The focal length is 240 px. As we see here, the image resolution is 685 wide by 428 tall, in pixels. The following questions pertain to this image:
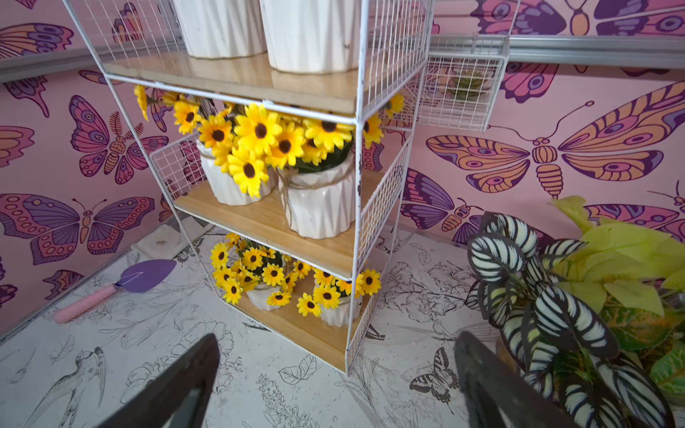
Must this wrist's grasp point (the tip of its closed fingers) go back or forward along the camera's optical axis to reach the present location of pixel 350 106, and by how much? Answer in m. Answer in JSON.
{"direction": "forward", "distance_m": 0.051}

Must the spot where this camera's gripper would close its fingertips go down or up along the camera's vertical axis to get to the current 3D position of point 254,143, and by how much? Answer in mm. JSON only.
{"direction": "up", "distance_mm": 99}

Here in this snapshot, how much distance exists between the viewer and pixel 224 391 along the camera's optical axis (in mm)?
394

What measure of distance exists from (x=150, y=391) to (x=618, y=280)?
14.27 inches

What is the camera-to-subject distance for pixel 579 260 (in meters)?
0.273

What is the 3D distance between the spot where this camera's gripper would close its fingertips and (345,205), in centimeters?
18.0

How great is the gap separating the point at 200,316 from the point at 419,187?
1.833 ft

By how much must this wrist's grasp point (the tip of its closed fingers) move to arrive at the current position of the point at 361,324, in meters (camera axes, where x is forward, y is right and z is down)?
(0.300, 0.039, 0.125)

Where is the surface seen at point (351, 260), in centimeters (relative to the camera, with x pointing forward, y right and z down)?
(25.8, 1.6, 5.0)

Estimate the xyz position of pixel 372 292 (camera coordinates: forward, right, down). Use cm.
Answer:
(35.9, 5.3, 11.4)

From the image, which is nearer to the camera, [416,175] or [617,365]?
[617,365]

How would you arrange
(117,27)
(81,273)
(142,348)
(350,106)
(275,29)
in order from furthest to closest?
(81,273)
(117,27)
(142,348)
(275,29)
(350,106)

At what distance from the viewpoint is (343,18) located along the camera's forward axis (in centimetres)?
17.5

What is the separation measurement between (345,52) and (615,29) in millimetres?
426

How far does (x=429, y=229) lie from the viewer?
652 millimetres

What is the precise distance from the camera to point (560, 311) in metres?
0.212

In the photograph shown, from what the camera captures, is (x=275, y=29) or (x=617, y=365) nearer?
(x=275, y=29)

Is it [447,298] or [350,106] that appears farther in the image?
[447,298]

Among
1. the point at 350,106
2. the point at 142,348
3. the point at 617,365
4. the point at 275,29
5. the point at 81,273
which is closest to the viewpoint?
the point at 350,106

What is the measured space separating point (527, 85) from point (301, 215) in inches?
17.35

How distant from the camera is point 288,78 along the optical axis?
0.613 ft

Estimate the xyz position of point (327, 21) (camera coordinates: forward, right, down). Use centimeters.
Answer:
(17.2, -0.7, -12.6)

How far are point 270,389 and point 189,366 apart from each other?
0.396 metres

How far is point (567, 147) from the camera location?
1.402 ft

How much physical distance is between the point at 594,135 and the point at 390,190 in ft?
1.266

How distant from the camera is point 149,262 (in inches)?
22.42

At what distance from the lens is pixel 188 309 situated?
0.501 m
